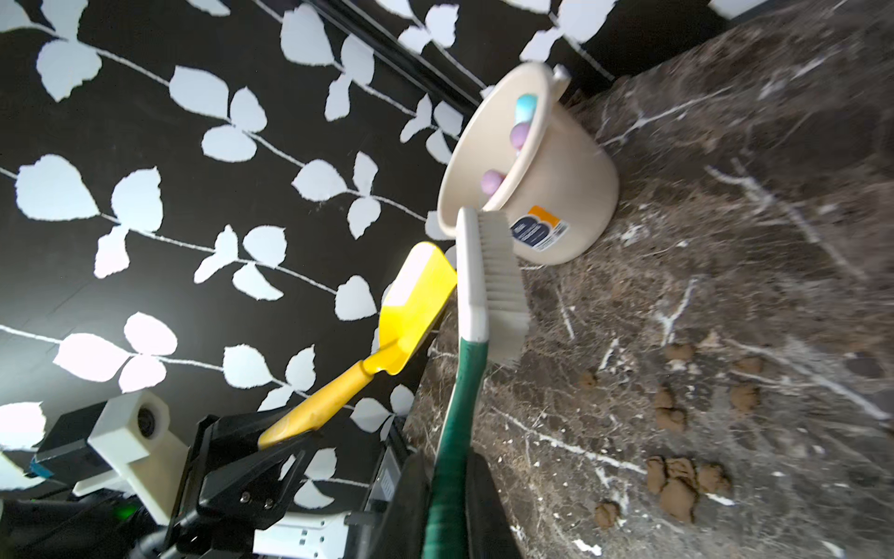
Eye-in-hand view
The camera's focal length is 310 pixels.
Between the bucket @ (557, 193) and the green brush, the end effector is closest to the green brush.
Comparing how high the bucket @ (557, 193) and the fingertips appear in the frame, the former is higher.
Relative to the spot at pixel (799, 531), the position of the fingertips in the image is higher.
